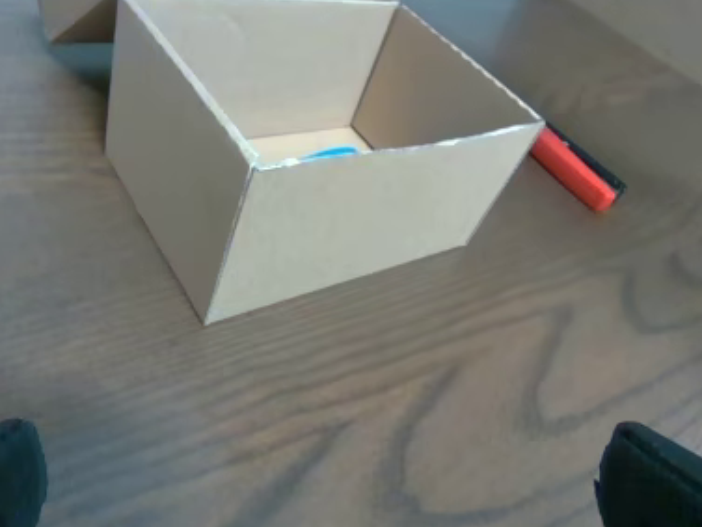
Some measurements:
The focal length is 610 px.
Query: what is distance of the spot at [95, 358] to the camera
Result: 25.5 centimeters
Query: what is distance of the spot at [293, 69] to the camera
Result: 38.3 centimeters
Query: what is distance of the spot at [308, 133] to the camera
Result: 43.4 centimeters
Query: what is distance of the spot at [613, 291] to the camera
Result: 42.6 centimeters
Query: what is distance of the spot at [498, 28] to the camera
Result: 73.6 centimeters
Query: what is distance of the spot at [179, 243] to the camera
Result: 28.7 centimeters
